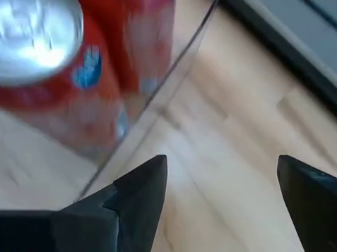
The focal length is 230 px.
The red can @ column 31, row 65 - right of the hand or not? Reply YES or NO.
NO
